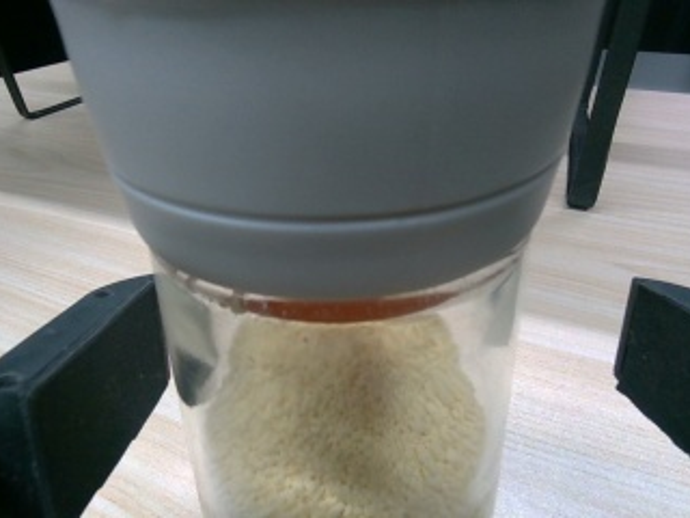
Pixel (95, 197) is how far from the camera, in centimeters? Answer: 35.1 centimeters.
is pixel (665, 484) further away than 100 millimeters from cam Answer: Yes.
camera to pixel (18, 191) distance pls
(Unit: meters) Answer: 0.362 meters or so.
